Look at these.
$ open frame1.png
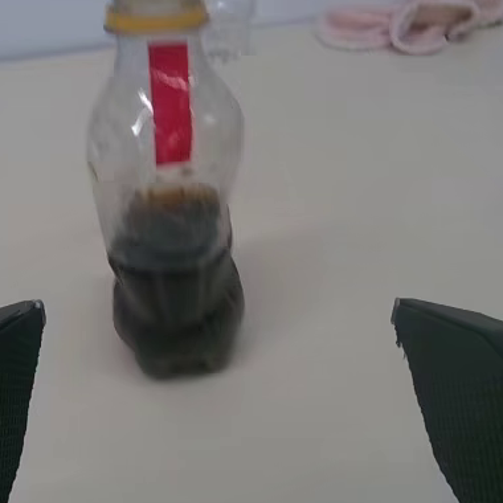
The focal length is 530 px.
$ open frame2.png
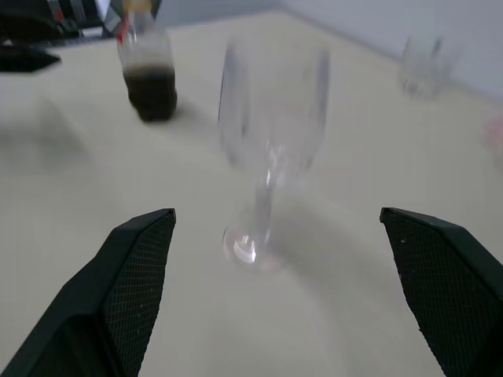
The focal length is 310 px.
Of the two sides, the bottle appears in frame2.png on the left.
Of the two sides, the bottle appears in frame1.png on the left.
